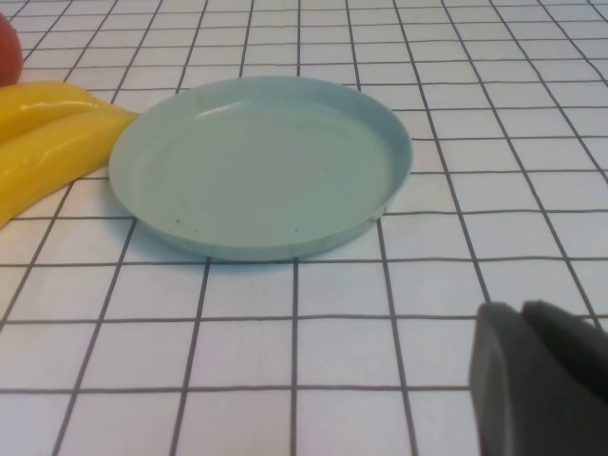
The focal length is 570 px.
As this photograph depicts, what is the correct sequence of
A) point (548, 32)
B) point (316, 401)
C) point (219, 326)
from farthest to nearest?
point (548, 32), point (219, 326), point (316, 401)

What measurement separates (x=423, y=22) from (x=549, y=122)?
0.665 ft

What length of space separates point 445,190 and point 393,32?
25.0cm

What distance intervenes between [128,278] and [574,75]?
0.396 m

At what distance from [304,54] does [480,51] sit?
158 millimetres

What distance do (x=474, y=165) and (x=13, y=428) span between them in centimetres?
31.0

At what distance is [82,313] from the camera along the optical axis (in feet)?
0.996

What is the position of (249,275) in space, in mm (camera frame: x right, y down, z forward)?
(-29, 19, 320)

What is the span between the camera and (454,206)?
36.1 cm

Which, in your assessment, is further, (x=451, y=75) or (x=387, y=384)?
(x=451, y=75)

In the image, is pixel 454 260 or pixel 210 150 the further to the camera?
pixel 210 150

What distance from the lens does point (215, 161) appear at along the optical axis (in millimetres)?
398

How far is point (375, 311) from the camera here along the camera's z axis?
0.298 metres

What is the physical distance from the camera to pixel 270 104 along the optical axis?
0.450 m

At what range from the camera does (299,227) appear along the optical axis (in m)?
0.345

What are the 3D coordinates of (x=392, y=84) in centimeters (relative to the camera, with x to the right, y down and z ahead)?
(7.6, -13.1, 48.3)

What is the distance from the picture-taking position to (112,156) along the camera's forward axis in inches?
14.64

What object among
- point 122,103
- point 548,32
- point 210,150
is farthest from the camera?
point 548,32

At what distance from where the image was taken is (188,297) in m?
0.309

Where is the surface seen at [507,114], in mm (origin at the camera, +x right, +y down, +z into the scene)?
(156, -96, 441)

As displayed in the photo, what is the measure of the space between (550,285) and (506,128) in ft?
0.522

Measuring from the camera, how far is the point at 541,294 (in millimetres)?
304

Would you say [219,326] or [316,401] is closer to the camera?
[316,401]
